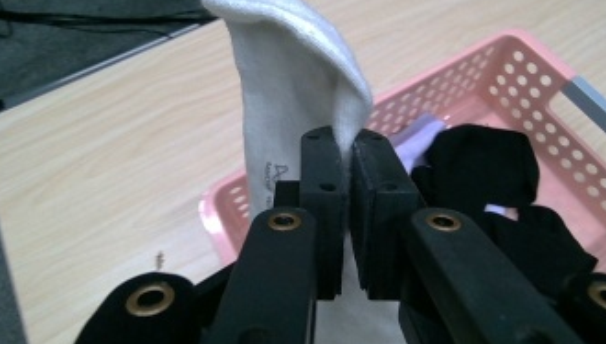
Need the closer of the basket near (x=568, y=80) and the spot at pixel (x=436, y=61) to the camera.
Pretty sure it's the basket near (x=568, y=80).
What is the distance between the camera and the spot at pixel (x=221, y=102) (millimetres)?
Close to 402 millimeters.
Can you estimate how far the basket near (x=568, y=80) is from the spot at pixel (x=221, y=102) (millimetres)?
approx 305 millimeters
